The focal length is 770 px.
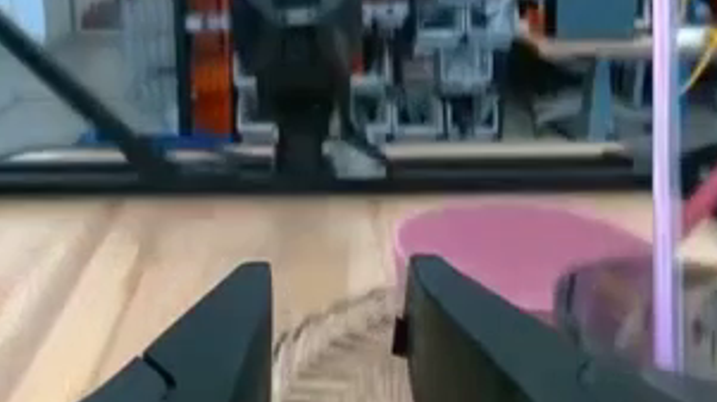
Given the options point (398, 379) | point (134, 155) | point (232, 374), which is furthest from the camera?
point (134, 155)

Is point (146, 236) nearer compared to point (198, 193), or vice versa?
point (146, 236)

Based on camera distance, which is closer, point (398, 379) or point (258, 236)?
point (398, 379)

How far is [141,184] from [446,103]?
5.699 feet

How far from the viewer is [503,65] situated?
2396mm

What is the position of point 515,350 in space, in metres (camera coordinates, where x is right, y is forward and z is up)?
(0.015, 0.079, -0.015)

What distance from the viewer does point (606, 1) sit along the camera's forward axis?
7.749 feet

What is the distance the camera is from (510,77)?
2.579 metres

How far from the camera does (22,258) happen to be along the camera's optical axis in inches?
24.06

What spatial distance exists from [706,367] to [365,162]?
0.508 metres

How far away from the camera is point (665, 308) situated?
303 millimetres

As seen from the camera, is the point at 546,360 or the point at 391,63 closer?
the point at 546,360

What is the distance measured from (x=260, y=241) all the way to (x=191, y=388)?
596 mm

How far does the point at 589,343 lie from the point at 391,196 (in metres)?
0.490

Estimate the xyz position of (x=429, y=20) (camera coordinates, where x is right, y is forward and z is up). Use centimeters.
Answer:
(20.4, 230.8, 53.8)

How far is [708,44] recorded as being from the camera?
2296 mm

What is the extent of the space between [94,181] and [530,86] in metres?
3.249

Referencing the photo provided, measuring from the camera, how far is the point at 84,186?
2.461ft

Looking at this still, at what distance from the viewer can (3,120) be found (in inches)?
133.77

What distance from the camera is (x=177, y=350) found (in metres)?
0.075

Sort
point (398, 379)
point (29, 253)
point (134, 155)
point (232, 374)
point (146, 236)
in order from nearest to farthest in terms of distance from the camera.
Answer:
point (232, 374), point (398, 379), point (29, 253), point (146, 236), point (134, 155)

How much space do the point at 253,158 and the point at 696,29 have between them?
1.915 metres

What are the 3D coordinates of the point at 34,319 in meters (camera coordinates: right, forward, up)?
(-0.224, 0.512, -0.082)
